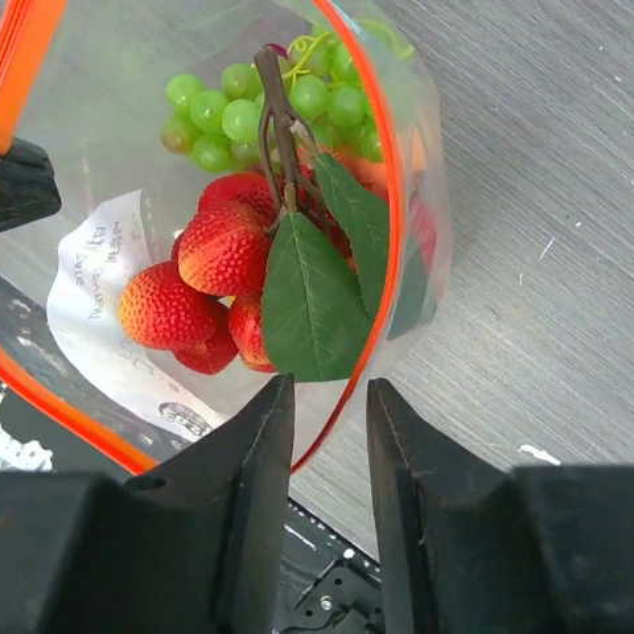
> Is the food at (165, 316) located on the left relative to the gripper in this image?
yes
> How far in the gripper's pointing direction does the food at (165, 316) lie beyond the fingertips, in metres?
approx. 0.051 metres
